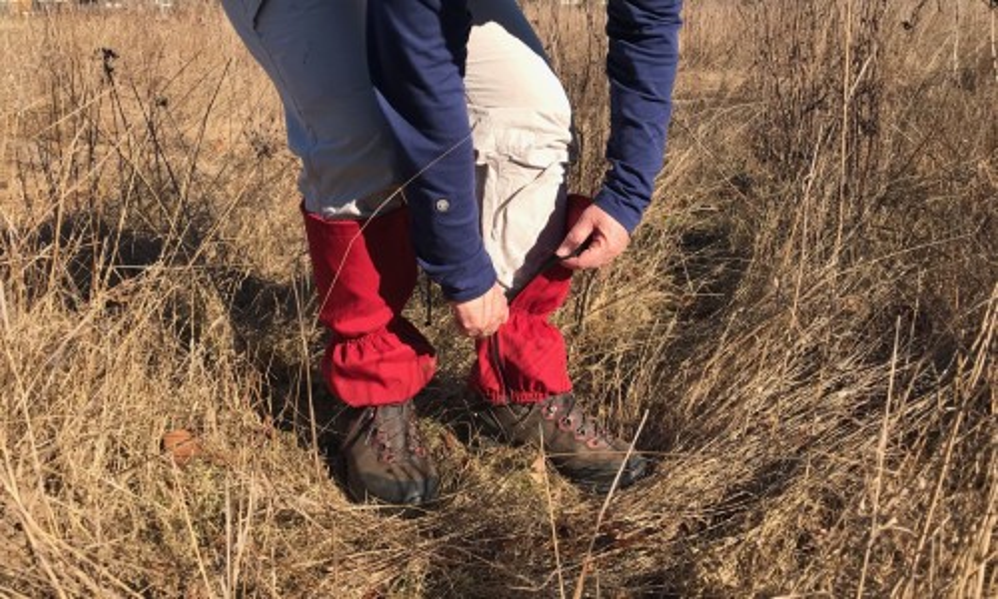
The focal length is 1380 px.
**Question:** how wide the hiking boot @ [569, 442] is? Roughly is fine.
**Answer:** Roughly 0.1 m.

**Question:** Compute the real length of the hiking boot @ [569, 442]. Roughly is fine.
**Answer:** Roughly 0.3 m.

